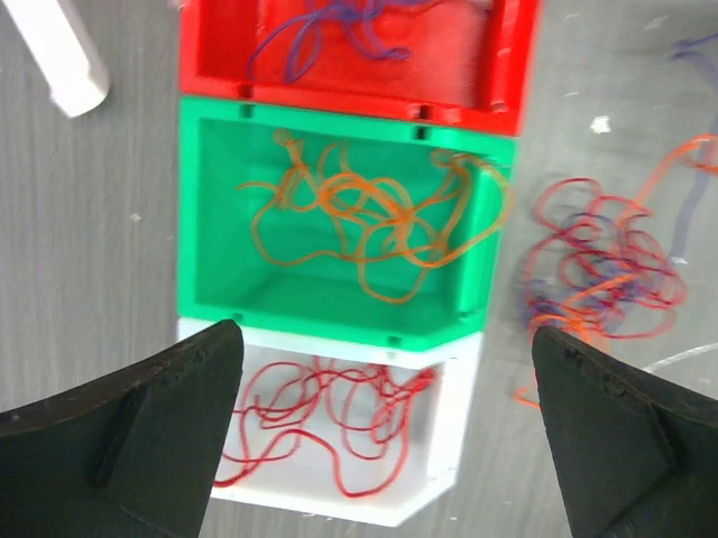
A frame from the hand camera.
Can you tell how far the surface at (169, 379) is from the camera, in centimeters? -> Roughly 10.4 centimeters.
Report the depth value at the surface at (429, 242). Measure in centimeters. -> Roughly 32.7 centimeters.
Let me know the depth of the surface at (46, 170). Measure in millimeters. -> Roughly 357 millimeters.
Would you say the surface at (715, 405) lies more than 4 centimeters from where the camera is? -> Yes.
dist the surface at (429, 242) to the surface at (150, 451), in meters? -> Roughly 0.253 meters.
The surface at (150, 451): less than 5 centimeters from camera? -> No.
